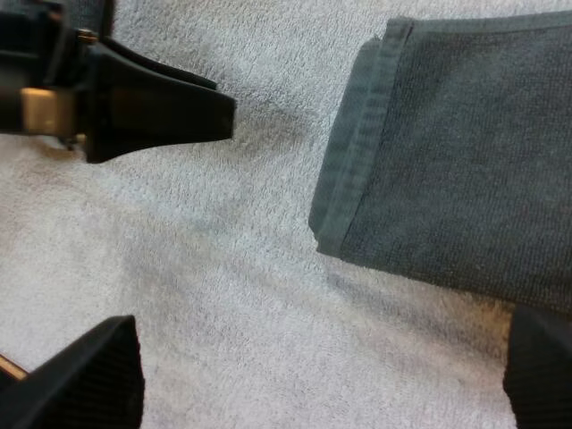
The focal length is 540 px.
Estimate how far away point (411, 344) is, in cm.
31.6
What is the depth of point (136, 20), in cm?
44.7
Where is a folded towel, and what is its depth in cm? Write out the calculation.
Pixel: (447, 133)
Endpoints: (440, 20), (440, 285)
Size in pixels = 285 - 20 = 265 px
Physical size ≈ 16.1 cm
Distance = focal length · physical size / size in pixels = 540 · 16.1 / 265 = 32.8 cm
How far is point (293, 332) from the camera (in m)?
0.350
